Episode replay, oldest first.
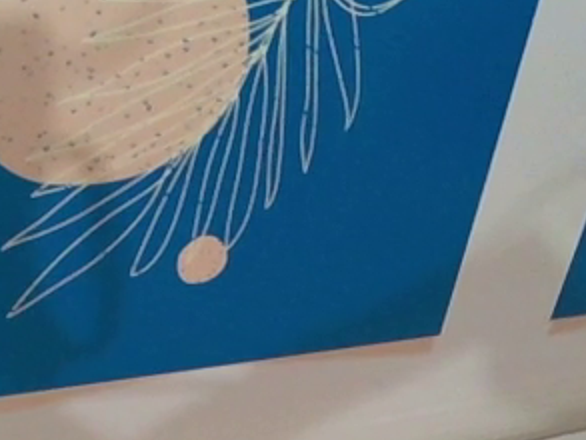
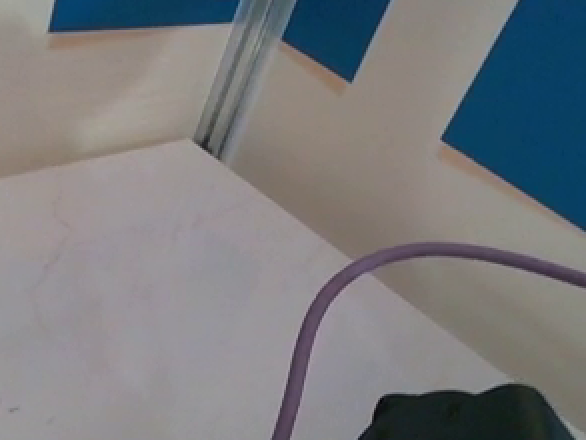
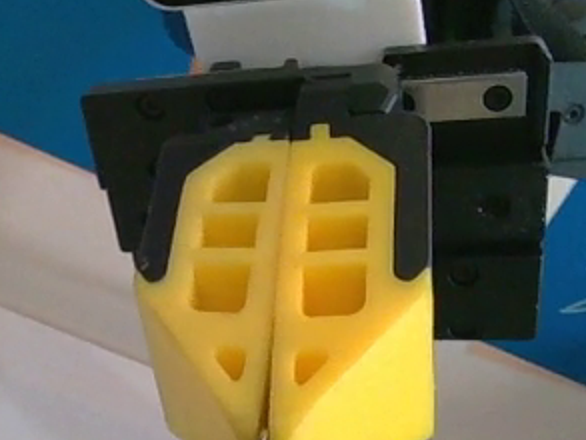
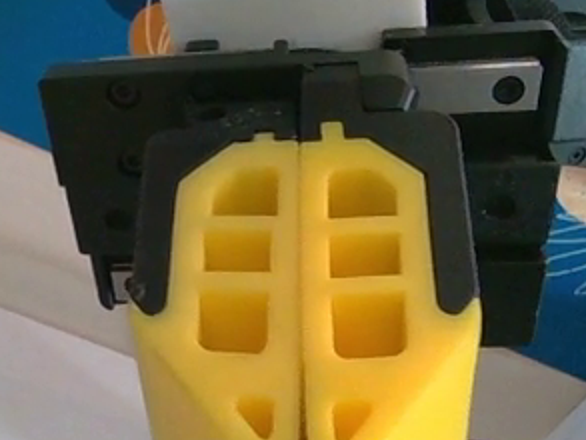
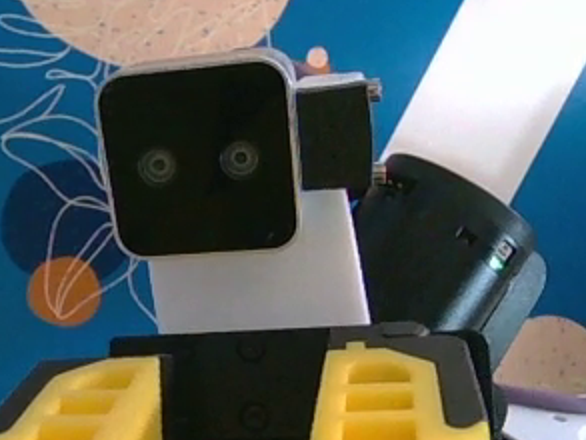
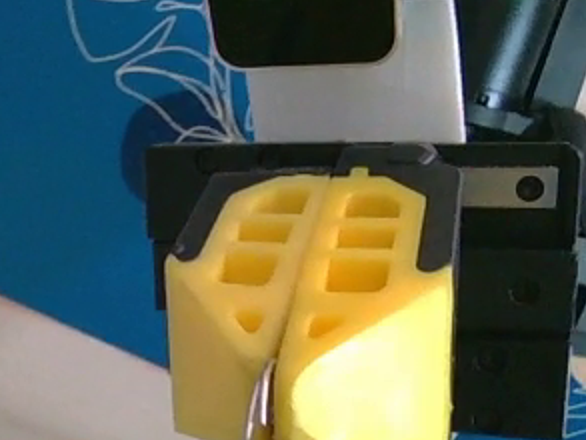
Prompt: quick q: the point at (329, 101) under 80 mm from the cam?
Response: no

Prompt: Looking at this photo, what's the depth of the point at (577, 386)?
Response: Around 737 mm.

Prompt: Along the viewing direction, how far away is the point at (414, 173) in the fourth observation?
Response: Estimated at 127 mm.

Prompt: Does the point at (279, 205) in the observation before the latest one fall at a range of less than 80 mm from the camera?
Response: no

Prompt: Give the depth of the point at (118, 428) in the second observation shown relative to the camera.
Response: The point at (118, 428) in the second observation shown sits about 492 mm away.

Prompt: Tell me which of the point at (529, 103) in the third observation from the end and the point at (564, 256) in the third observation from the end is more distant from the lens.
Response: The more distant is the point at (564, 256) in the third observation from the end.

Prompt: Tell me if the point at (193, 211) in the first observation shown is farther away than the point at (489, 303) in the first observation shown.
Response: no

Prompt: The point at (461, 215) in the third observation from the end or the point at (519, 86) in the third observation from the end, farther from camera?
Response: The point at (519, 86) in the third observation from the end.

